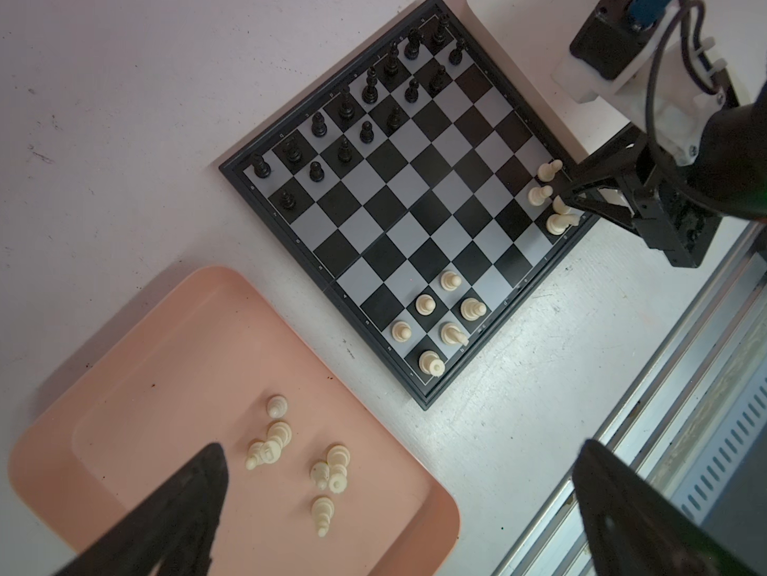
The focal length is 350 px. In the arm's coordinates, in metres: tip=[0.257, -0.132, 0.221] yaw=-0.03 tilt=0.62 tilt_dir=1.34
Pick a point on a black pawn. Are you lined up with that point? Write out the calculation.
Black pawn: at (320, 130)
Going straight down, the gripper lands at: (359, 368)
Gap right in the image ≈ -0.035 m
Gap up in the image ≈ 0.186 m
Image right, in the arm's axes = (cos(yaw), sin(yaw)) = (cos(-0.03), sin(-0.03)) = (1.000, -0.030)
Image up, in the arm's axes = (-sin(yaw), cos(yaw)) = (0.030, 1.000)
Move = gap right * image right + gap up * image up = -0.035 * (1.000, -0.030) + 0.186 * (0.030, 1.000) = (-0.029, 0.187) m
Goal = tip + move = (0.257, -0.132) + (-0.029, 0.187) = (0.228, 0.055) m
Distance to move = sqrt((-0.029)^2 + 0.187^2) = 0.189 m
Lined up (within 0.02 m)? 0.189 >= 0.02, so no
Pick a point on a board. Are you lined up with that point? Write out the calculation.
Board: at (418, 210)
Going straight down, the gripper lands at: (359, 368)
Gap right in the image ≈ 0.049 m
Gap up in the image ≈ 0.126 m
Image right, in the arm's axes = (cos(yaw), sin(yaw)) = (cos(-0.03), sin(-0.03)) = (1.000, -0.030)
Image up, in the arm's axes = (-sin(yaw), cos(yaw)) = (0.030, 1.000)
Move = gap right * image right + gap up * image up = 0.049 * (1.000, -0.030) + 0.126 * (0.030, 1.000) = (0.053, 0.125) m
Goal = tip + move = (0.257, -0.132) + (0.053, 0.125) = (0.310, -0.007) m
Distance to move = sqrt(0.053^2 + 0.125^2) = 0.136 m
Lined up (within 0.02 m)? 0.136 >= 0.02, so no
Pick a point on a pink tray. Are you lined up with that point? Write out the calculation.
Pink tray: at (177, 392)
Going straight down, the gripper lands at: (359, 368)
Gap right in the image ≈ -0.144 m
Gap up in the image ≈ -0.012 m
Image right, in the arm's axes = (cos(yaw), sin(yaw)) = (cos(-0.03), sin(-0.03)) = (1.000, -0.030)
Image up, in the arm's axes = (-sin(yaw), cos(yaw)) = (0.030, 1.000)
Move = gap right * image right + gap up * image up = -0.144 * (1.000, -0.030) + (-0.012) * (0.030, 1.000) = (-0.144, -0.008) m
Goal = tip + move = (0.257, -0.132) + (-0.144, -0.008) = (0.113, -0.140) m
Distance to move = sqrt((-0.144)^2 + (-0.008)^2) = 0.144 m
Lined up (within 0.02 m)? 0.144 >= 0.02, so no
